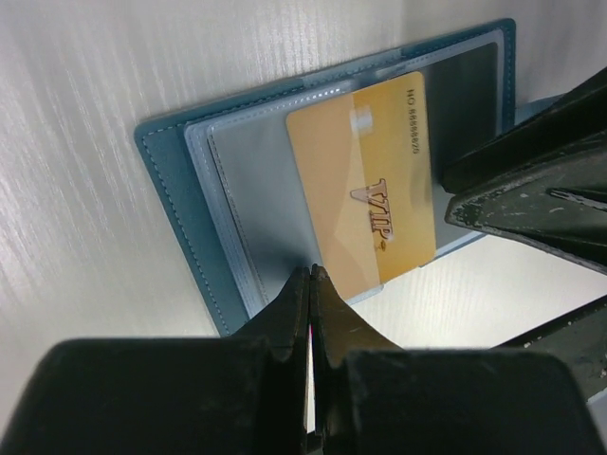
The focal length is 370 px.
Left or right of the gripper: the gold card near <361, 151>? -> right
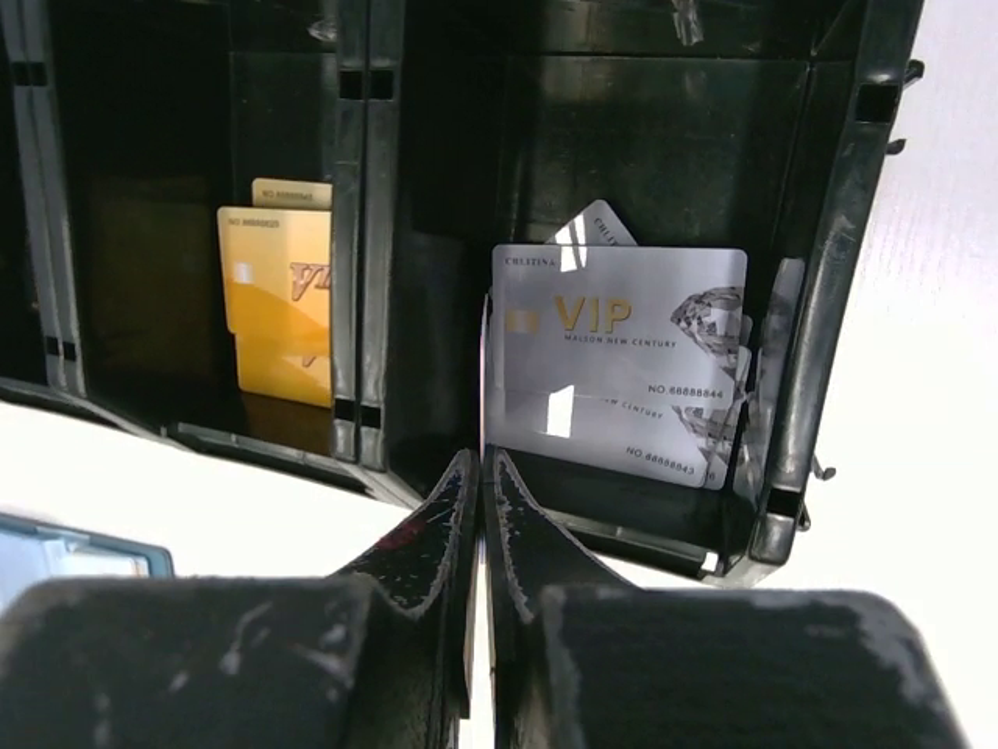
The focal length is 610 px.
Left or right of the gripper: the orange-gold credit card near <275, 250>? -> left
